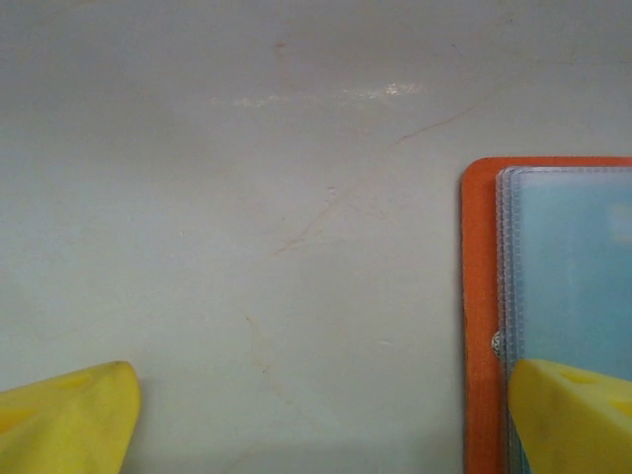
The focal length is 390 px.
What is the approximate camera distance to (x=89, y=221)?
10.5cm

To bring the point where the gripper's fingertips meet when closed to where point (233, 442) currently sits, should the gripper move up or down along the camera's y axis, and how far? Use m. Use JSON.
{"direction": "down", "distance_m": 0.019}

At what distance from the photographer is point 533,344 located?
0.102 metres

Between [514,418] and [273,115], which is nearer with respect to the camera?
[514,418]

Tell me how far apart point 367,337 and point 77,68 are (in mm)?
112

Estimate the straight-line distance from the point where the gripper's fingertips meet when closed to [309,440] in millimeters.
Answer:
21

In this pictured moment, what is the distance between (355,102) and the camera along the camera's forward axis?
11.3cm

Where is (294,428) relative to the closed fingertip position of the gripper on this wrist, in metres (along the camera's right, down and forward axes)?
(-0.007, 0.015, 0.008)

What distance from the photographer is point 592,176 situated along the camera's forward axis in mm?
109

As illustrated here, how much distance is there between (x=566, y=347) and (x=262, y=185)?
0.302ft

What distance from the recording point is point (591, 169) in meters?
0.110

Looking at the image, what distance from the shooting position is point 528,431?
0.279ft

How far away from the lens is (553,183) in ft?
0.360

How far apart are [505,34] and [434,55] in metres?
0.024

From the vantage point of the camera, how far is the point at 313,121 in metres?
0.112

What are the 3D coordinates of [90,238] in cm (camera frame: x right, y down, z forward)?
(-6.1, 0.1, 10.4)

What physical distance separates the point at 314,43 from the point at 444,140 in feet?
0.158

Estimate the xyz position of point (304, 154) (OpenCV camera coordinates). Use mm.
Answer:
(-3, -23, 111)

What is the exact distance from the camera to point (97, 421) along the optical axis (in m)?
0.079

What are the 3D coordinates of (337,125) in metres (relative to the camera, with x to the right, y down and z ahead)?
(0.006, -0.032, 0.112)

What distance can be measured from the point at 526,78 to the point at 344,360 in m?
0.101

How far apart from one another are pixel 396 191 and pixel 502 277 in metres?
0.037

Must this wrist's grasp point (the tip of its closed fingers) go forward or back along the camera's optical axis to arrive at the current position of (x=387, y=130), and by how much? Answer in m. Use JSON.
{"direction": "forward", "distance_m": 0.019}
